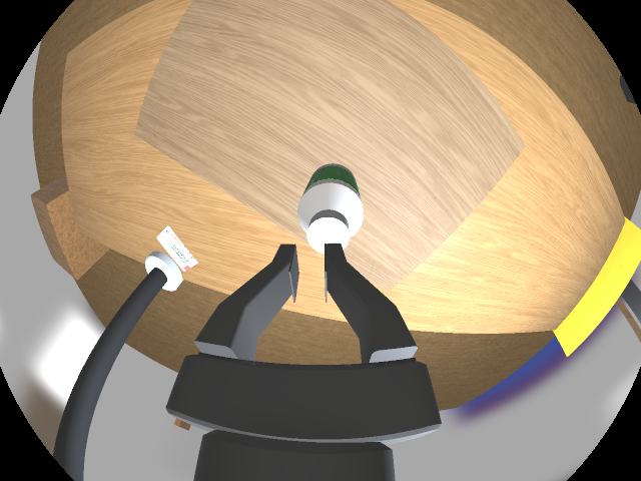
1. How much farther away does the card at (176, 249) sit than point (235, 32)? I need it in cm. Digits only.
17.3
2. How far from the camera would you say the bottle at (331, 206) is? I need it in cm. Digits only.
15.5
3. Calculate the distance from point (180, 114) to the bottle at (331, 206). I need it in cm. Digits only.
24.5
